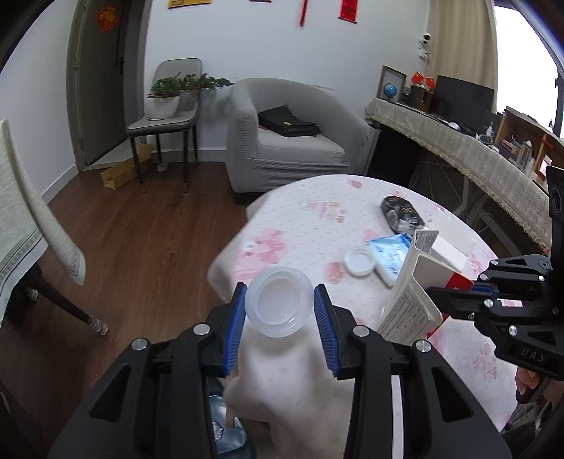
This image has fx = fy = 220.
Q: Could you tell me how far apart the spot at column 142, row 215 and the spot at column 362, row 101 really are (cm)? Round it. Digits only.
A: 171
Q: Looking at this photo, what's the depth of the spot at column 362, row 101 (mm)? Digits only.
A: 1371
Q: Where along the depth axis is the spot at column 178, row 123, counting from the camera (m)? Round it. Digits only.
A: 0.94
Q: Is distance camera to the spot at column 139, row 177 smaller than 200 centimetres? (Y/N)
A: Y
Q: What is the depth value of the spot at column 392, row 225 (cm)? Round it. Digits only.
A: 27
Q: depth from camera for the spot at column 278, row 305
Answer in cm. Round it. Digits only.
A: 12
